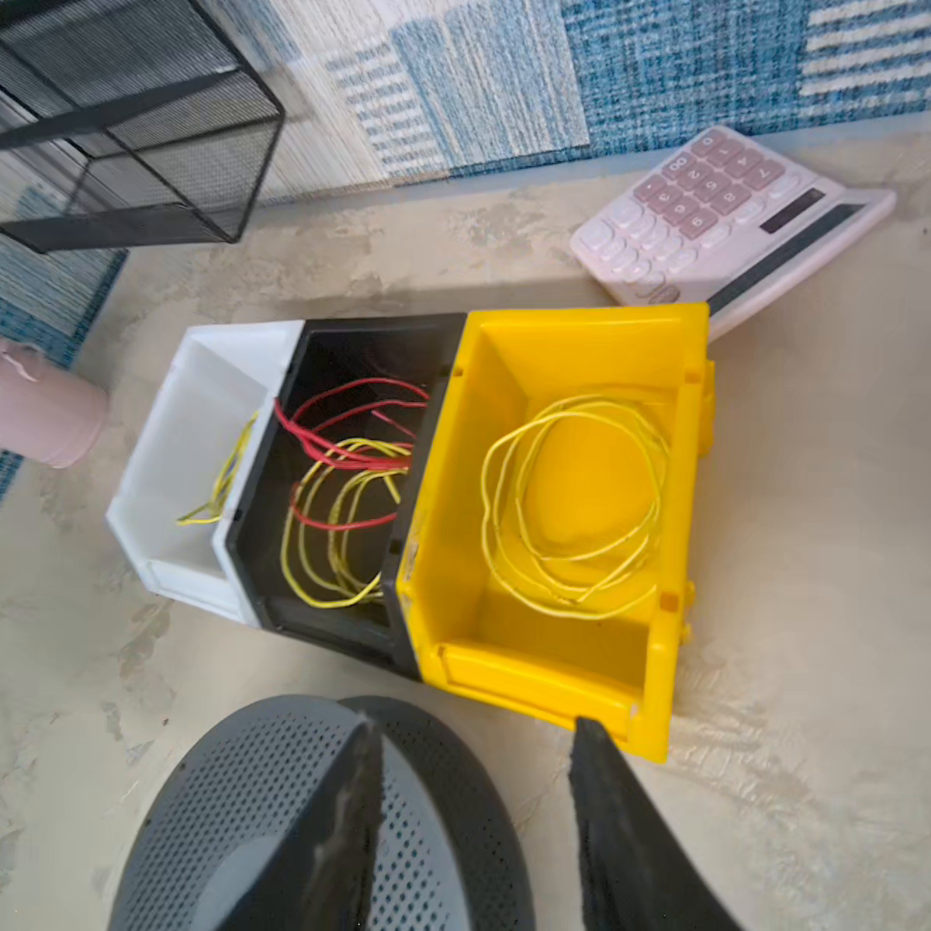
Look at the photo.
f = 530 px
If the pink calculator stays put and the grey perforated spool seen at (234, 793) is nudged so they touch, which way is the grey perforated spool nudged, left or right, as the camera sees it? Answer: Right.
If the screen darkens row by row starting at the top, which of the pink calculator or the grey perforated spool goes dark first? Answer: The pink calculator.
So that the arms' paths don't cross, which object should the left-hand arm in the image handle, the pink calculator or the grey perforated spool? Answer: The grey perforated spool.
